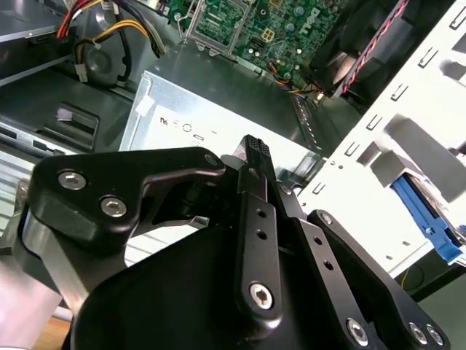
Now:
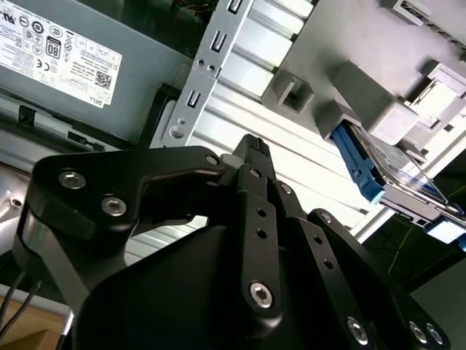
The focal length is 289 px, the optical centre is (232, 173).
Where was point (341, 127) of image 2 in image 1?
[403, 180]
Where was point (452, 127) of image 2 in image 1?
out of view
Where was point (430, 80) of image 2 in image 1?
out of view
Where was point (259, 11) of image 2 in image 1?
hidden
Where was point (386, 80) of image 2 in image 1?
[442, 135]
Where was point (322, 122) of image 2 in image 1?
[379, 170]
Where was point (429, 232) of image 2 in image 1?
out of view
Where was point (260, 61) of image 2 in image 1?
hidden
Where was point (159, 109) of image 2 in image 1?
hidden
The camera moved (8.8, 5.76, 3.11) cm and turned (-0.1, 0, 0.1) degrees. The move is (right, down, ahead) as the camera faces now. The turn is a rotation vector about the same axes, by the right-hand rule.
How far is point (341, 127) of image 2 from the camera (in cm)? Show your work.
Same point in image 1: (403, 180)
Lens distortion: small
Without the rotation = (403, 180) rotated by (0.1, 0, -0.1) degrees = (403, 179)
Parallax in x = 403 − 341 = 62 px
Pixels from centre = 403 − 232 = 171 px
Depth = (focal length × move right − pixels from centre × move ahead) / parallax = (289 × 8.8 − 171 × 3.11) / 62 = (2543.2 − 531.81) / 62 = 2011.39 / 62 = 32.4 cm
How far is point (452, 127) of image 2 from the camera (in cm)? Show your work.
Same point in image 1: out of view, so can't triangulate
Depth by eye ≈ 36.2 cm
